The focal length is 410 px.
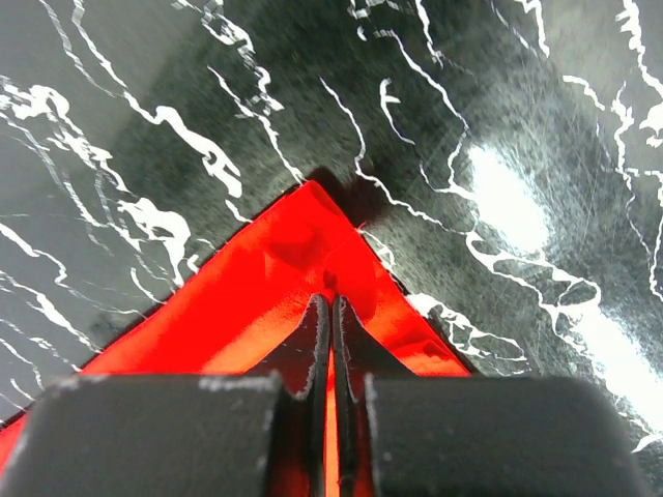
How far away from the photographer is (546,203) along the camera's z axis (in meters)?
0.172

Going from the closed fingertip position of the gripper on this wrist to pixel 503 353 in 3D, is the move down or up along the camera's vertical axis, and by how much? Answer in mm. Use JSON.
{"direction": "down", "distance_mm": 34}

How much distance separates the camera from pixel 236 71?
0.170 meters

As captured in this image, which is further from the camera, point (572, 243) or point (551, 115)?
point (572, 243)

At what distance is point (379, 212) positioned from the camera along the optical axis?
7.45 inches

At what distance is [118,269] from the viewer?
0.240 meters

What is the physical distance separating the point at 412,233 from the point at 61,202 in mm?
192

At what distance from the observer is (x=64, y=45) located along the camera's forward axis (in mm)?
179

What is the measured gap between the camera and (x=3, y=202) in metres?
0.231

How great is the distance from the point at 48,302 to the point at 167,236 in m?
0.118

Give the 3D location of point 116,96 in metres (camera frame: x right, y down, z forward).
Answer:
(-0.101, -0.072, 0.186)

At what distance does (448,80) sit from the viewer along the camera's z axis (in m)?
0.156

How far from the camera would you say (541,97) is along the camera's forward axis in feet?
0.501

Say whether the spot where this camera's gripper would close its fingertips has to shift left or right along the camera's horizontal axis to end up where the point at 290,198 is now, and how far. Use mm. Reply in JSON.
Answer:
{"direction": "left", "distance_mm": 20}

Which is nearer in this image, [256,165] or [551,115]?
[551,115]

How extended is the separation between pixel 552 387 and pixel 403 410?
0.013 metres

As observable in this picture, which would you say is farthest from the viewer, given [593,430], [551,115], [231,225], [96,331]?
[96,331]

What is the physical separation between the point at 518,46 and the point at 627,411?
0.201 meters

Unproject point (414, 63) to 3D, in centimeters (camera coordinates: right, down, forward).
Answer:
(3.1, -7.3, 15.5)

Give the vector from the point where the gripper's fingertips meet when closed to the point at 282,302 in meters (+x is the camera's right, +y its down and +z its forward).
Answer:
(-0.027, 0.007, 0.068)

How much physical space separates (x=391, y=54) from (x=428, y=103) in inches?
0.93

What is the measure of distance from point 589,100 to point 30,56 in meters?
0.240

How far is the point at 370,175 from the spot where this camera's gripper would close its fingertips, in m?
0.065

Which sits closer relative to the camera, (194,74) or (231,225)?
(194,74)

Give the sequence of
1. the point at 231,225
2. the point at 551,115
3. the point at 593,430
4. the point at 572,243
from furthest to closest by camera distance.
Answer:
the point at 231,225, the point at 572,243, the point at 551,115, the point at 593,430

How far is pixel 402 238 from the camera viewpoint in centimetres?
19.4

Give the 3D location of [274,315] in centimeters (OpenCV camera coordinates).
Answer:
(-3.4, 3.4, 22.1)
